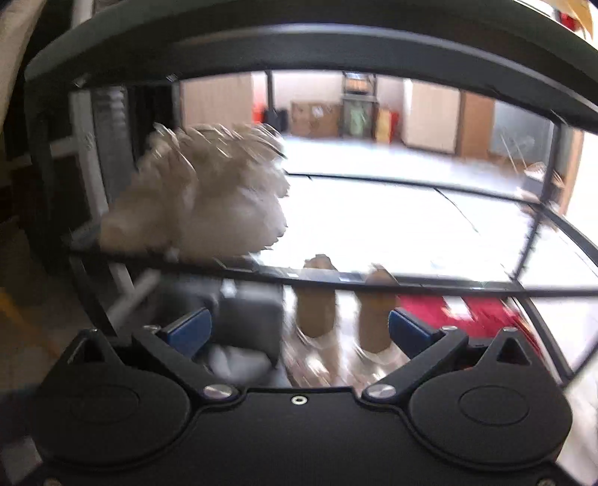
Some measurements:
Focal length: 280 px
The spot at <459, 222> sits 37.2 inches from the camera.
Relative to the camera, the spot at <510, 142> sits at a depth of 74.3 inches.
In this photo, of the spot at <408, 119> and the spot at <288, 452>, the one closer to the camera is the spot at <288, 452>.
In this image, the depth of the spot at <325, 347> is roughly 14.0 inches.
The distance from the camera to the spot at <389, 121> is 95.1 inches.
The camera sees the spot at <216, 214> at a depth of 9.5 inches.
